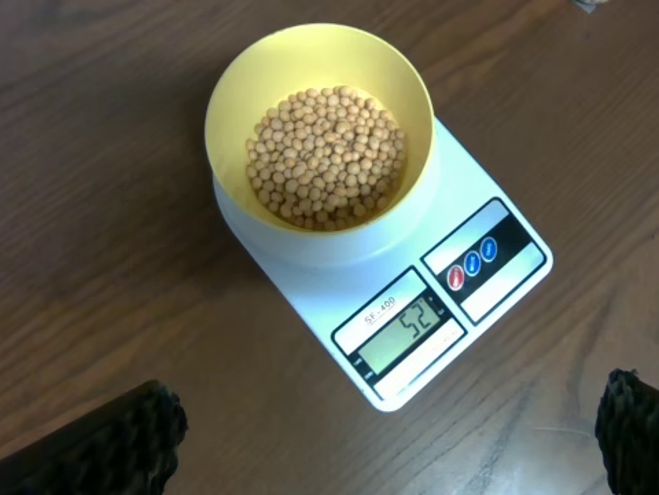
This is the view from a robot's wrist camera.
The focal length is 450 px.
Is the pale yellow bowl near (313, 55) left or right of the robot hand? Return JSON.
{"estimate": "left"}
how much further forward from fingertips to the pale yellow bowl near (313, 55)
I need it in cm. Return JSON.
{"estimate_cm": 21.1}
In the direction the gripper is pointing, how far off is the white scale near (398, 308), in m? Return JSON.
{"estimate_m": 0.163}
